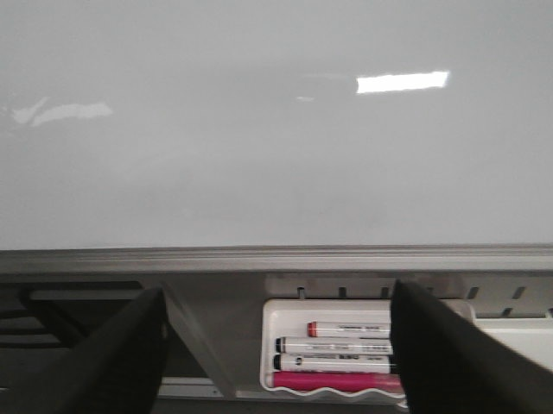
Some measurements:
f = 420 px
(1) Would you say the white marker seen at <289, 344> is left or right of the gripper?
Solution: right
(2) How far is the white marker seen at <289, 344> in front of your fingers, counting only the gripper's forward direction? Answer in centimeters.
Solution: 23
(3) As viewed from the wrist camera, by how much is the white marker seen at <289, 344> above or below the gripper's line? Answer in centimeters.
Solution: down by 20
